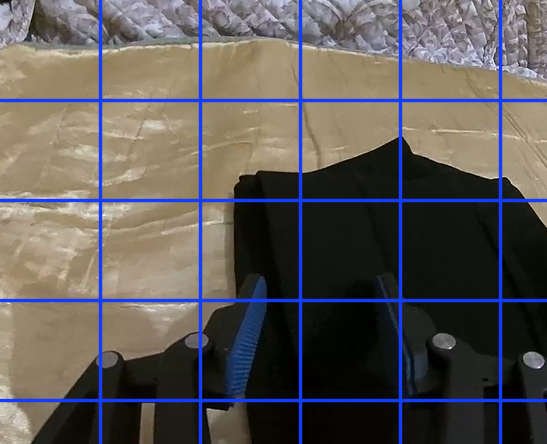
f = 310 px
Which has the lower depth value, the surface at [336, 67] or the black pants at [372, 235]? black pants at [372, 235]
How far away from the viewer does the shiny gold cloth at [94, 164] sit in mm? 207
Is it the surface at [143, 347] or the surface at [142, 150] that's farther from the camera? surface at [142, 150]
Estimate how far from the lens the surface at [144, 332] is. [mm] 137
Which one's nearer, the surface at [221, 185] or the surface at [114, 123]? surface at [221, 185]
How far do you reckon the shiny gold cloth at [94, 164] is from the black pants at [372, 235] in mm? 201
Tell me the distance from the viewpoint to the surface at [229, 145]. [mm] 222
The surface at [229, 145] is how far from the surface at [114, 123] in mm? 110
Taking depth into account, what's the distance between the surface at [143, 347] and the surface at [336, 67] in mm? 321
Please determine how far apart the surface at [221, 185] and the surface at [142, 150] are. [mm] 81
